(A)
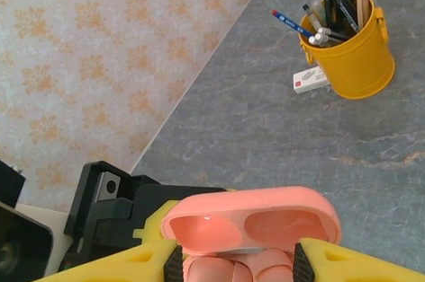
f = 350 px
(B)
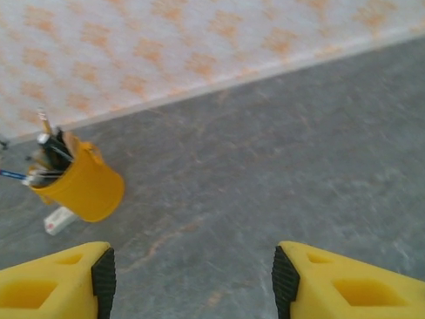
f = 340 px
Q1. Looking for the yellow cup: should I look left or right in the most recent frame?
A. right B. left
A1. B

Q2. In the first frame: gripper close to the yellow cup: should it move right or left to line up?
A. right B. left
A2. A

